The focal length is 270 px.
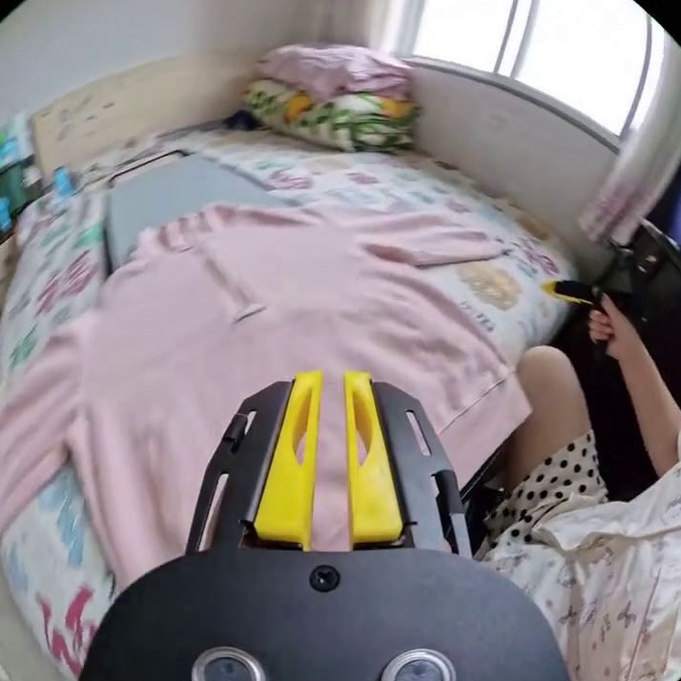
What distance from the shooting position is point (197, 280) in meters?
0.520

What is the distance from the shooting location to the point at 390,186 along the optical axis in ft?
3.435

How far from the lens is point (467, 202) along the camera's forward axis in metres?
1.120

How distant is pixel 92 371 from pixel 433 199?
1.280m

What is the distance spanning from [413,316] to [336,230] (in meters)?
0.325

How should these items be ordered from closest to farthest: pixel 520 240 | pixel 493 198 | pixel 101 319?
pixel 101 319 < pixel 520 240 < pixel 493 198

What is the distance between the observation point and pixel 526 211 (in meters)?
1.258

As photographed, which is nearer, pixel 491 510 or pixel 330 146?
pixel 491 510

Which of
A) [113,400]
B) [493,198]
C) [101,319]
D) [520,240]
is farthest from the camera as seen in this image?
[493,198]

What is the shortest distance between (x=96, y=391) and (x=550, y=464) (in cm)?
90.3

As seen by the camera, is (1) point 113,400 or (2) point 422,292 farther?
(2) point 422,292

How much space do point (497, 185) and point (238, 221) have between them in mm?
1513

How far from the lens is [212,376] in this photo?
0.397 meters

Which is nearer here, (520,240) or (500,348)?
(500,348)

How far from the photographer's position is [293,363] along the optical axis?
1.397ft

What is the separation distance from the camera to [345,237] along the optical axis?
662mm

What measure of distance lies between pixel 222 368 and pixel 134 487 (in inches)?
9.24

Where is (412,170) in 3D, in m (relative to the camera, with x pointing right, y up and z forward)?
(0.393, 0.936, 1.289)

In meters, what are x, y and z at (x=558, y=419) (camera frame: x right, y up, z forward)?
(0.481, -0.157, 0.457)

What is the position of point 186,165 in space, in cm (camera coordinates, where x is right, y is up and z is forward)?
(-73.3, 87.7, 103.1)

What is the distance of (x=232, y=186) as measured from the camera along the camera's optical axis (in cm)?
85.2

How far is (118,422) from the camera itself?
0.329 m

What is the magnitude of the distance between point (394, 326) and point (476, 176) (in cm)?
153.6
